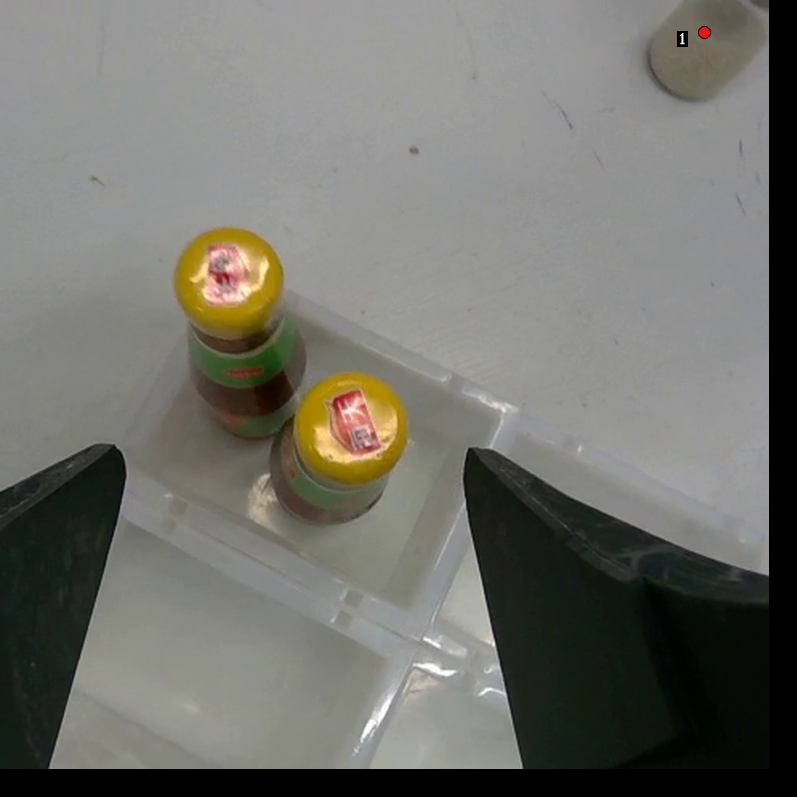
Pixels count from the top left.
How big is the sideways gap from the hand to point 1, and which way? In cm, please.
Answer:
25.3 cm right
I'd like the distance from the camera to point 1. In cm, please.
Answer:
~39.8 cm
